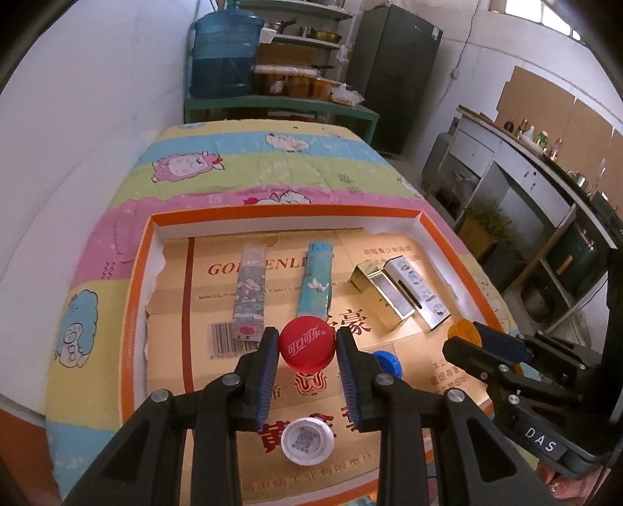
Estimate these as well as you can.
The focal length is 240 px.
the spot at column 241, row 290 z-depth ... 153 mm
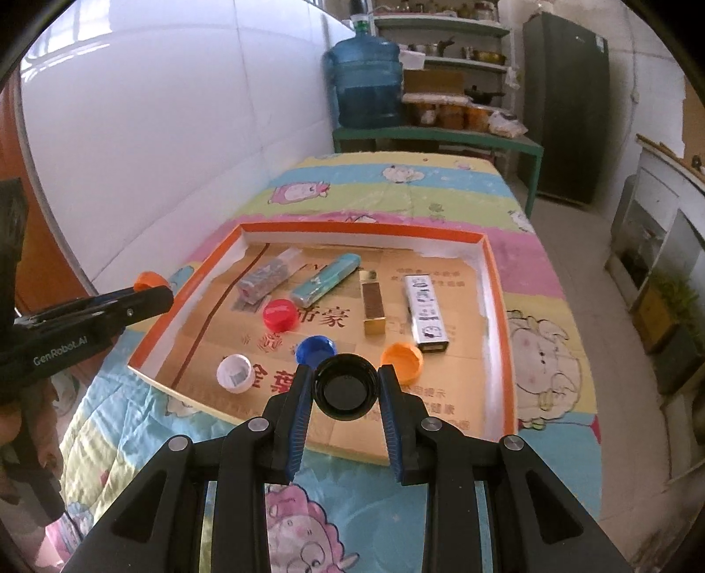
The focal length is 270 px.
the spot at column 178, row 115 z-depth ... 276 mm
